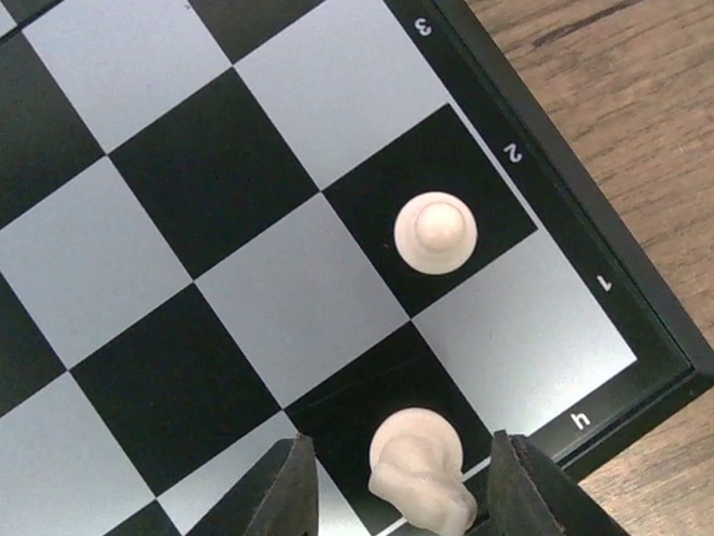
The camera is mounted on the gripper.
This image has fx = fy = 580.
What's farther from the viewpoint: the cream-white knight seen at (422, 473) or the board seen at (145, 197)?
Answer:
the board
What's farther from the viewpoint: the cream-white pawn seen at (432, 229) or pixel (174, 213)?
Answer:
pixel (174, 213)
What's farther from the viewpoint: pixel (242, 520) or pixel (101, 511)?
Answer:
pixel (101, 511)
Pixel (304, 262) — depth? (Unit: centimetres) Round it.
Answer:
12 cm
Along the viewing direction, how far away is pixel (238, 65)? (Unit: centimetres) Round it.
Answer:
12 cm
